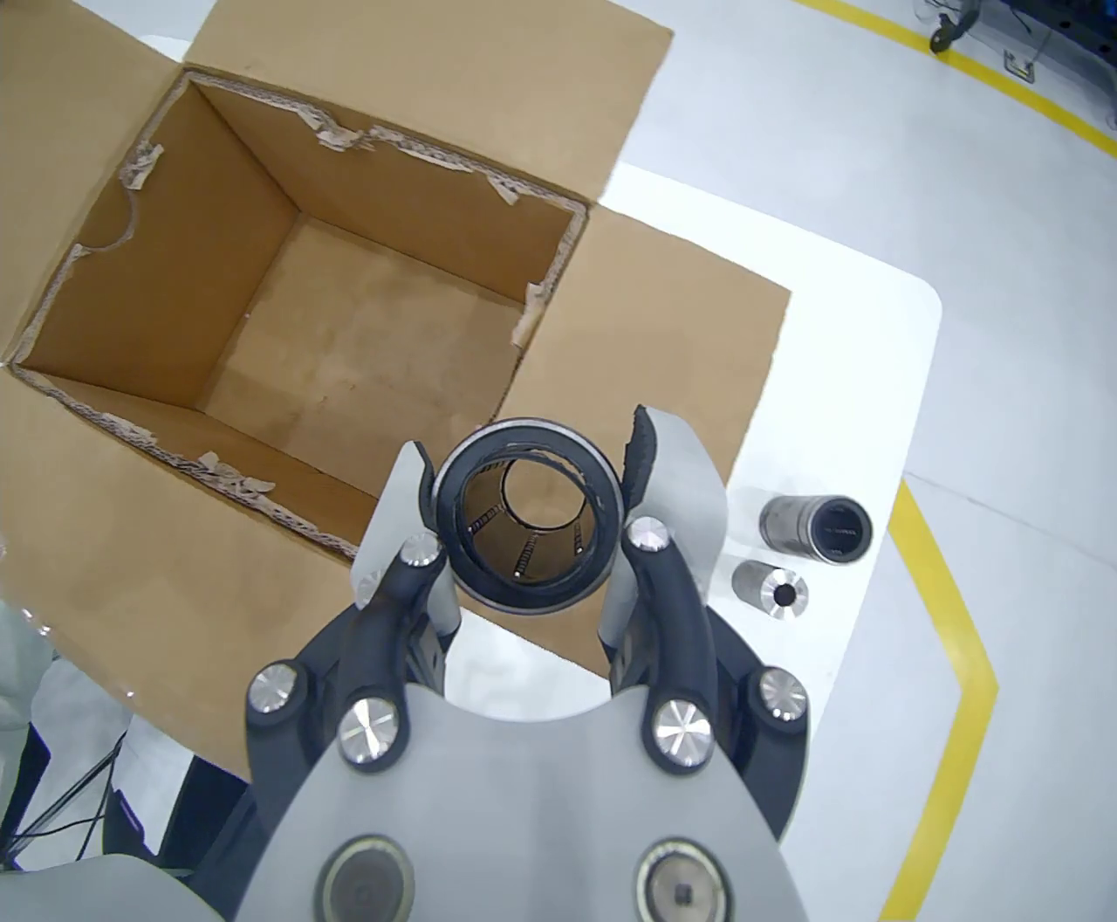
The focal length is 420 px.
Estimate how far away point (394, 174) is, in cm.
27.4
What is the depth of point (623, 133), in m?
0.229
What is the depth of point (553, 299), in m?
0.225
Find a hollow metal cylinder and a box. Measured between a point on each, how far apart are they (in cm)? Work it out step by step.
Hollow metal cylinder: pixel (832, 529), depth: about 32.9 cm
Box: pixel (308, 248), depth: about 39.3 cm
Difference across the image: about 53.1 cm
Depth difference = 39.3 - 32.9 = 6.4 cm
Total distance = sqrt(difference across the image^2 + depth difference^2) = sqrt(53.1^2 + 6.4^2) = 53.5 cm
